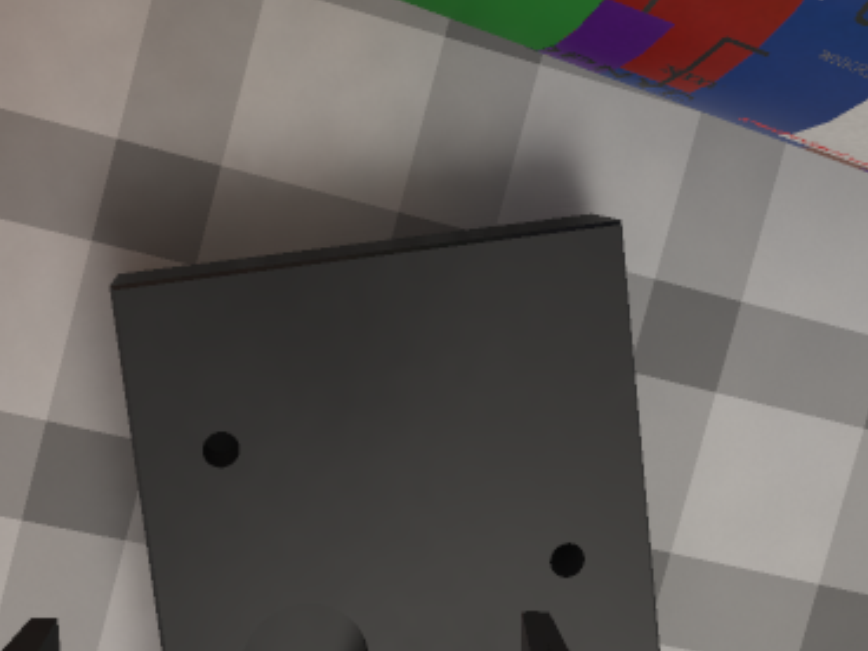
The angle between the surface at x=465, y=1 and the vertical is 9 deg.
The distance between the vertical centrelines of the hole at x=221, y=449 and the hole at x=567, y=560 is 0.044m.
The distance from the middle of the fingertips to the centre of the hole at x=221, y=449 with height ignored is 0.014m.
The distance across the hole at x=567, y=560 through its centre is 0.004m.
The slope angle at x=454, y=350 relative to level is 0 deg.
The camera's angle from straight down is 14 deg.
